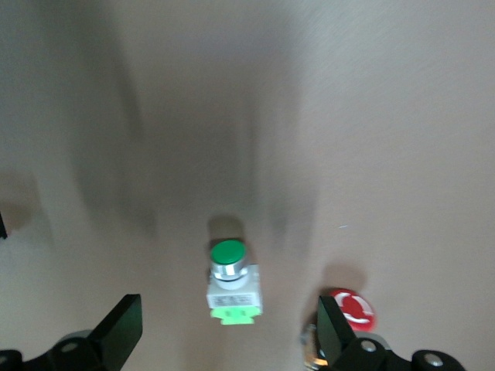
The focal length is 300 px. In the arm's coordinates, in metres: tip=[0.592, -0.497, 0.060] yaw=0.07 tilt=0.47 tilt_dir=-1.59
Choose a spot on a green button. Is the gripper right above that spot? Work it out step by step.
Green button: pixel (229, 251)
Going straight down, the gripper lands at: (235, 261)
Offset right in the image ~ -0.005 m
Offset up in the image ~ 0.002 m
Image right, in the arm's axes = (cos(yaw), sin(yaw)) = (cos(0.07), sin(0.07)) = (0.998, 0.070)
Image up, in the arm's axes = (-sin(yaw), cos(yaw)) = (-0.070, 0.998)
Move = offset right * image right + offset up * image up = -0.005 * (0.998, 0.070) + 0.002 * (-0.070, 0.998) = (-0.005, 0.002) m
Target = tip + move = (0.592, -0.497) + (-0.005, 0.002) = (0.587, -0.495) m
Distance to move = sqrt((-0.005)**2 + 0.002**2) = 0.005 m
Lined up (within 0.02 m)? 0.005 < 0.02, so yes
